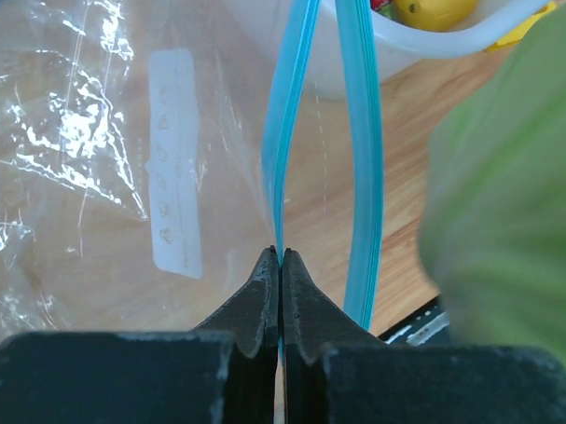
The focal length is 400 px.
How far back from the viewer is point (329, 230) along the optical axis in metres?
0.336

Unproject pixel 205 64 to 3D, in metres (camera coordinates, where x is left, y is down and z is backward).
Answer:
(0.061, -0.116, -0.318)

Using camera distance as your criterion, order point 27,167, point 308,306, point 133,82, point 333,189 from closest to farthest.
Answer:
point 308,306, point 27,167, point 133,82, point 333,189

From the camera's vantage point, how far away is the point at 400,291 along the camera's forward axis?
348 mm

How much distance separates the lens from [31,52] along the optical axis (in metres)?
0.286

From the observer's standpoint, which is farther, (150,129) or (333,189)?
(333,189)

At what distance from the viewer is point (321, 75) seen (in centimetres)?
31.2

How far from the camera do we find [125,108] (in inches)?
11.76

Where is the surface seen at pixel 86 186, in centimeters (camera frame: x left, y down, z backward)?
(14.1, -1.8, -28.9)

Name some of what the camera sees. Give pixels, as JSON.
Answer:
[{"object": "clear bag", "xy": [61, 162]}]

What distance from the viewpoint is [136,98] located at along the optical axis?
30.2cm

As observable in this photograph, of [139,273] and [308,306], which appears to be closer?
[308,306]

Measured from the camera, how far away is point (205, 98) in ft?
1.036

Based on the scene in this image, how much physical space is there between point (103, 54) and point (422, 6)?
0.836 feet

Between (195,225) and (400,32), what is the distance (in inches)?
7.63

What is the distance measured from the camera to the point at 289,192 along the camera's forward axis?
32.9 centimetres

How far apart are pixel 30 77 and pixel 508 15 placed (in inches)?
12.28

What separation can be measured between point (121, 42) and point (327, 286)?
0.248 meters
